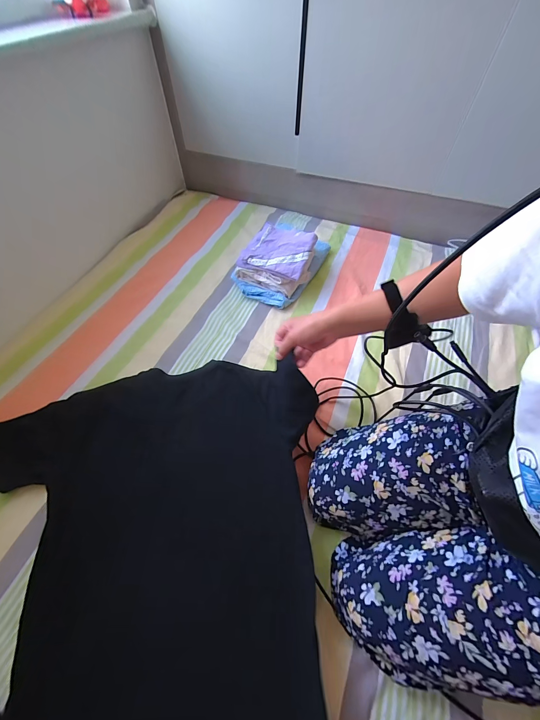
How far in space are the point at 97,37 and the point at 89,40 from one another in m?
0.02

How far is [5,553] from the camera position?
0.48 m

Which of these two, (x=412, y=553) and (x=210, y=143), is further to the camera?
(x=210, y=143)

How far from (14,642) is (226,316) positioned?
71.1 cm

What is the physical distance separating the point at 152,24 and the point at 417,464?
127.3cm

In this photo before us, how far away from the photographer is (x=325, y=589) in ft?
1.52

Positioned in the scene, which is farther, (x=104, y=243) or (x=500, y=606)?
(x=104, y=243)

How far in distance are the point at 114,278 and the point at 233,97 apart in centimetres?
67.9

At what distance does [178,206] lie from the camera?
3.731ft

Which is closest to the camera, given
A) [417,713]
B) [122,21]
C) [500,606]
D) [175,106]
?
[500,606]

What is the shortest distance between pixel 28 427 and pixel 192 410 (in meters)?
0.32

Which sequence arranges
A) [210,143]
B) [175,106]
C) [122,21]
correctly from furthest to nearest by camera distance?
[210,143]
[175,106]
[122,21]

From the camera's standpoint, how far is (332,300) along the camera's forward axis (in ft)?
2.76

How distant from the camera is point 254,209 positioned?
113.2cm

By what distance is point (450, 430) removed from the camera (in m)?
0.44

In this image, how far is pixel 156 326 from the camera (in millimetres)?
777

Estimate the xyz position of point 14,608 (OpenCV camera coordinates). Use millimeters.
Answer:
(-400, 388, 445)

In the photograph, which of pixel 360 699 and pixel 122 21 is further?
pixel 122 21

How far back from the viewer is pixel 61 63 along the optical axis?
724 mm

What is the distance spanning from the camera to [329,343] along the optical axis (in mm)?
492

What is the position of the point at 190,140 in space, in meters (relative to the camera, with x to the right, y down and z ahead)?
(-0.301, -0.832, 1.077)

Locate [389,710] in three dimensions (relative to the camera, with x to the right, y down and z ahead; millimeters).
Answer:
(165, 485, 394)

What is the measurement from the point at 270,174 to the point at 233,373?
81.4 cm
